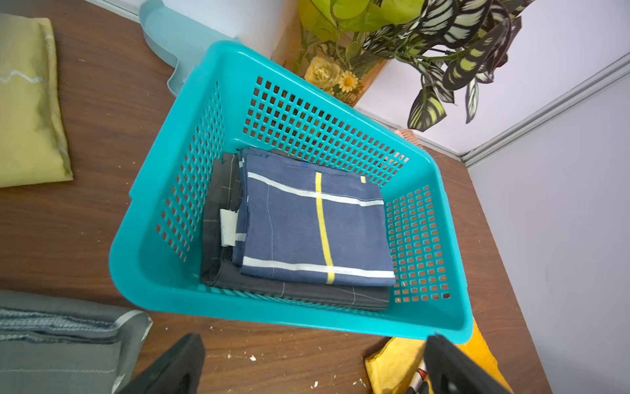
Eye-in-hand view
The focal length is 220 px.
1. The blue cloth at pixel x=314, y=228 within 30cm of the fingers' ends? Return a boolean.
true
